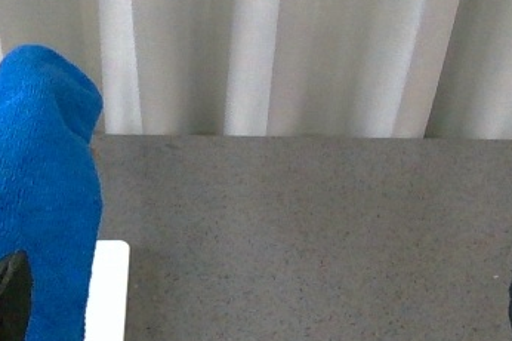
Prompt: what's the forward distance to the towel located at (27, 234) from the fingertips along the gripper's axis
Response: 7.7 cm ahead.

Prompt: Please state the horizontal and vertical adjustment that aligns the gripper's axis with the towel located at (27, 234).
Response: You'd move 6.9 cm to the left and 5.1 cm down.

